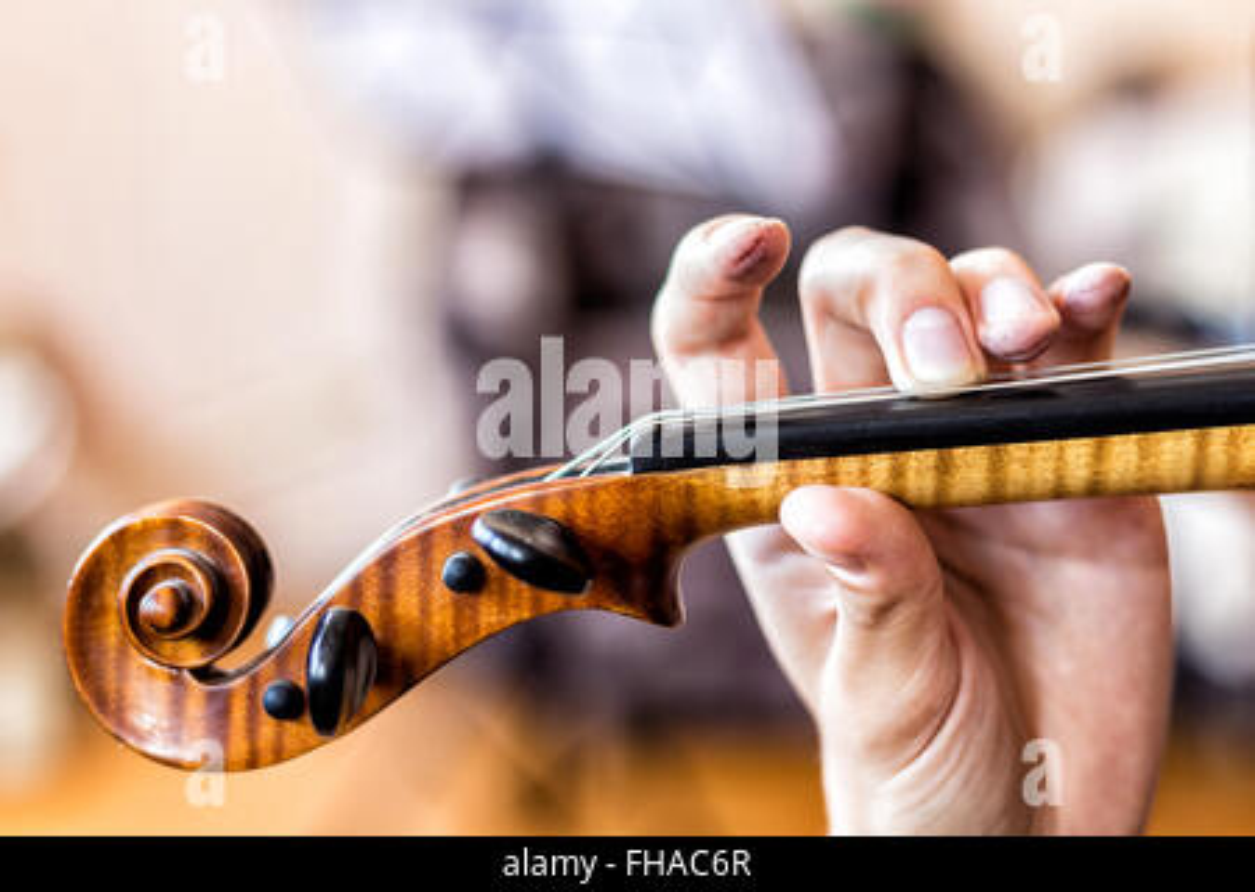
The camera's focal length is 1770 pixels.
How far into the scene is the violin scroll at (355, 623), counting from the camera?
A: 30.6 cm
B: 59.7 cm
A: 30.6 cm
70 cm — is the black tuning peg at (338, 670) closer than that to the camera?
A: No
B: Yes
B: Yes
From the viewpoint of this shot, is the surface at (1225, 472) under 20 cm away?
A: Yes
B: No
B: No
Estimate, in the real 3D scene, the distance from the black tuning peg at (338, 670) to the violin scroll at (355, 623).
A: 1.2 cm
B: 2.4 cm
A: 1.2 cm
